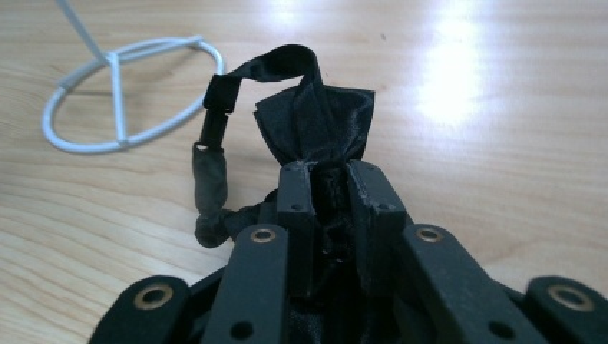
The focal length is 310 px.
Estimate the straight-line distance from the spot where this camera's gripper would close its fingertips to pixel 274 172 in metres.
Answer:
0.060

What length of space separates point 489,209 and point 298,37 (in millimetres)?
195

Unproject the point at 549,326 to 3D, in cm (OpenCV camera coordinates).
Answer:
(4.2, 2.6, 5.3)

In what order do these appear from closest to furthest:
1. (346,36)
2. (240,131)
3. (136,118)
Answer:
(240,131)
(136,118)
(346,36)

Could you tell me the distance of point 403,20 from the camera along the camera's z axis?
0.252 meters

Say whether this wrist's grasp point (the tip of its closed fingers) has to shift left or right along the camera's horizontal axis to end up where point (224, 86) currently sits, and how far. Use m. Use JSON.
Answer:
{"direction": "left", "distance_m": 0.042}

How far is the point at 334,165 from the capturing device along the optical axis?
9.9 centimetres

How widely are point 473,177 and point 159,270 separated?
153mm

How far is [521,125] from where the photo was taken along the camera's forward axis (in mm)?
165

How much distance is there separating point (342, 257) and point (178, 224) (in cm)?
9.8

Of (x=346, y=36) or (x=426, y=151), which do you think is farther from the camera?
(x=346, y=36)

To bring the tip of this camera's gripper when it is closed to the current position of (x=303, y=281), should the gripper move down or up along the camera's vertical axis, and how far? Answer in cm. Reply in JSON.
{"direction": "down", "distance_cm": 1.9}

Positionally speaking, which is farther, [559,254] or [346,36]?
[346,36]

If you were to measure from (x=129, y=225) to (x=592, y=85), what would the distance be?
0.874 ft

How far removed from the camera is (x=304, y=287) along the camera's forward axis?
0.078 meters

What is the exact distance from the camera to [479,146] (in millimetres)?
160

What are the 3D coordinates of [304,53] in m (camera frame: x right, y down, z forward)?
(0.001, -0.045, 0.117)

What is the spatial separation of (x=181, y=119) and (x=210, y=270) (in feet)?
0.370

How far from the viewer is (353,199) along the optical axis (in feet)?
0.290

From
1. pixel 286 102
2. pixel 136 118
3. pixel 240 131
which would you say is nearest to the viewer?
pixel 286 102

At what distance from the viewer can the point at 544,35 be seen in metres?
0.214

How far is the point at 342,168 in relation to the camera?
0.099 metres

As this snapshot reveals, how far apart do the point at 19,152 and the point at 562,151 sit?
323 millimetres

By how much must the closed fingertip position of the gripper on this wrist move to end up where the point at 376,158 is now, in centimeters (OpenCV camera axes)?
(3.0, -1.6, 5.2)

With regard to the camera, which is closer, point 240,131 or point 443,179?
point 443,179

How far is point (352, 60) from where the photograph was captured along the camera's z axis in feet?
0.738

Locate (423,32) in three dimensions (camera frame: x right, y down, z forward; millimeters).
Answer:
(93, -108, 237)
